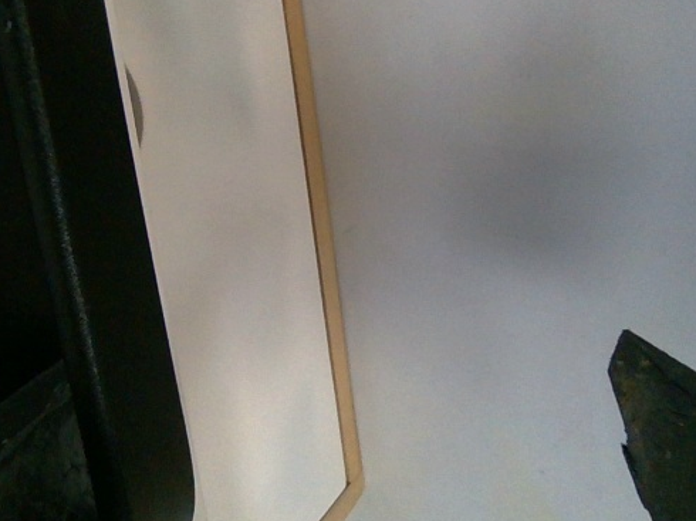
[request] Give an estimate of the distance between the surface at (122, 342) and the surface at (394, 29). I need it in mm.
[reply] About 173 millimetres.
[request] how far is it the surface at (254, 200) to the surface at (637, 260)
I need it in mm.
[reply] About 132 millimetres.
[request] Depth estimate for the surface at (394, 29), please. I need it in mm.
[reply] About 211 millimetres.
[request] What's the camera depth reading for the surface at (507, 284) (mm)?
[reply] About 217 millimetres.
